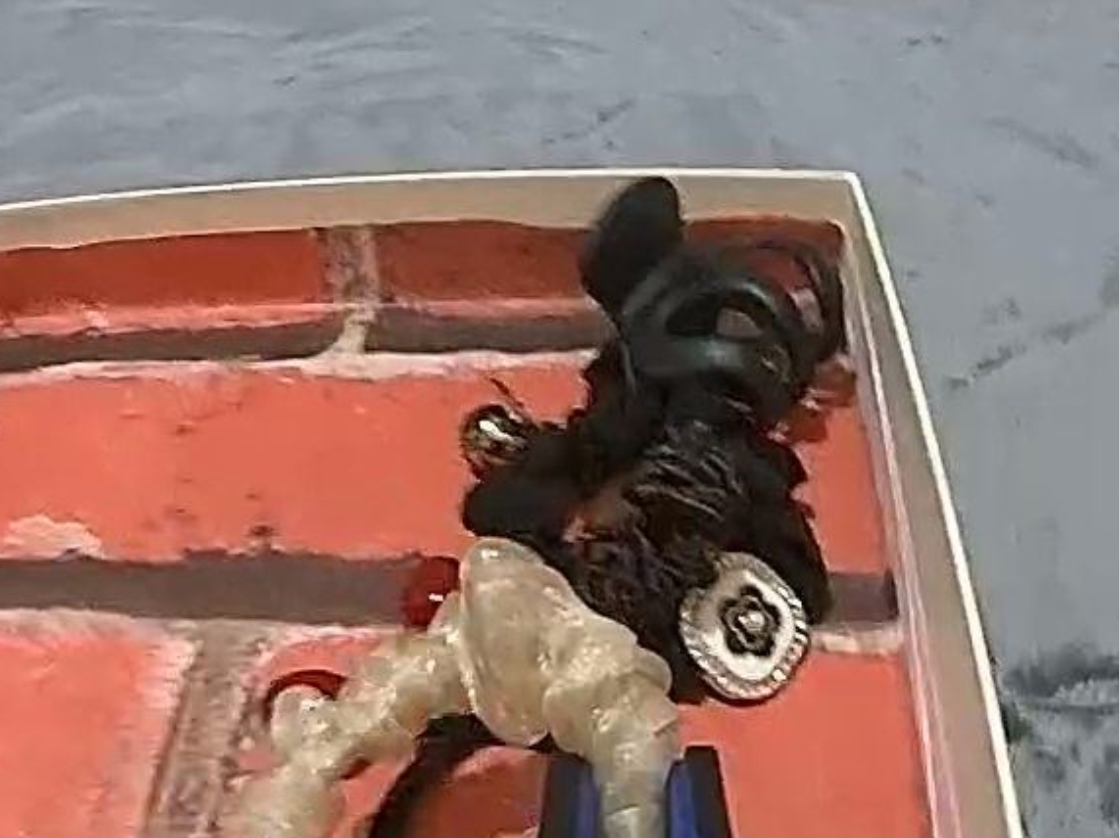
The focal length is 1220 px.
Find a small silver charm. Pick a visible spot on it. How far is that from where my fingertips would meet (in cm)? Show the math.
Where the fingertips would meet: pixel (625, 826), depth ≈ 12.9 cm
Small silver charm: pixel (739, 629), depth ≈ 19.5 cm
Ahead = object depth − fingertip depth = 19.5 − 12.9 = 6.6 cm
Right of the fingertips ≈ 1.9 cm
Down from the fingertips ≈ -1.4 cm
Total distance = √(ahead² + right² + down²) = √(6.6² + 1.9² + (-1.4)²) = 7.0 cm
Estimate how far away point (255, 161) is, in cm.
35.0
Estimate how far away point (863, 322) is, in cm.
24.6
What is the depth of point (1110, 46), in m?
0.400
